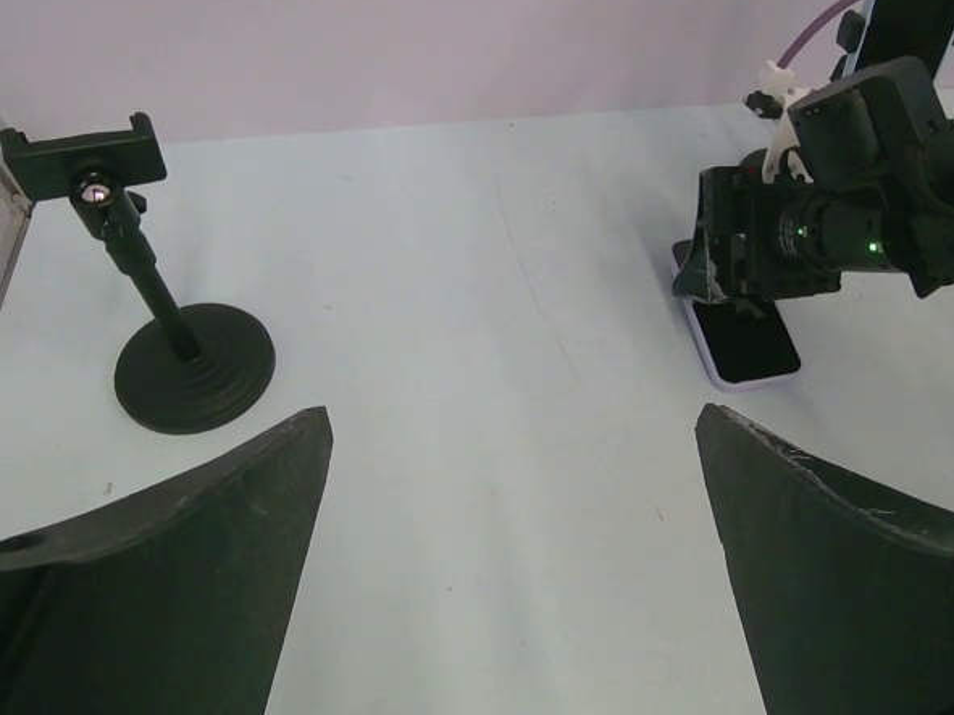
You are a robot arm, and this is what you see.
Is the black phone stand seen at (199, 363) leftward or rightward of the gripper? Going by the photo, left.
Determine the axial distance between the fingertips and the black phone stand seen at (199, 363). Approx. 19.6 cm.
